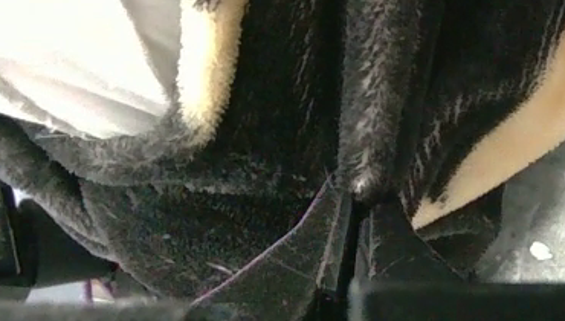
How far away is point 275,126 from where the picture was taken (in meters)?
0.145

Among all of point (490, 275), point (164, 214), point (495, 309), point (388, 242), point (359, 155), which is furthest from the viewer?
point (490, 275)

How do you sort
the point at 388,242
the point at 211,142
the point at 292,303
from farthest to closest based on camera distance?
the point at 211,142 > the point at 388,242 > the point at 292,303

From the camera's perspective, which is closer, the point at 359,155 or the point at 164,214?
the point at 359,155

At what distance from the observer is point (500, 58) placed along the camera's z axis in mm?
125

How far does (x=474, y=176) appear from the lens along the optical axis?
0.467 feet

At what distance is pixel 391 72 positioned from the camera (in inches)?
4.60

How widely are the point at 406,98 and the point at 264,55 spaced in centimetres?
3.0

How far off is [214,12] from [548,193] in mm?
144

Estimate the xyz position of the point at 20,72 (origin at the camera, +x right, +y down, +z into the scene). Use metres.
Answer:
(-0.054, -0.019, 0.149)

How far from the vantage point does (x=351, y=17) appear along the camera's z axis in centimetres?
11.9

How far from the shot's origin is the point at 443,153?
13.4cm

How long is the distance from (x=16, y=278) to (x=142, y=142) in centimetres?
33.8

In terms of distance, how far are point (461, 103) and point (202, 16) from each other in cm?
5.2

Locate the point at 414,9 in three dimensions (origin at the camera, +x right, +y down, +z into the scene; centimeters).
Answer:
(2.3, -2.6, 11.2)

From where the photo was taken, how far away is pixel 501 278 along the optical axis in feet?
0.772

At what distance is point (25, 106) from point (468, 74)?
0.097m

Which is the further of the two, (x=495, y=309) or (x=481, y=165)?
(x=481, y=165)

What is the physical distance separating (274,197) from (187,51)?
44 mm

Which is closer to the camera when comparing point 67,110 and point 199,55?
point 199,55

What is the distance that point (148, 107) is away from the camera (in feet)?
0.485

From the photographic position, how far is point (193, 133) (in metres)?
0.145

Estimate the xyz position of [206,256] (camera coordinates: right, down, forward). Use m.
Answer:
(-0.018, 0.024, 0.175)
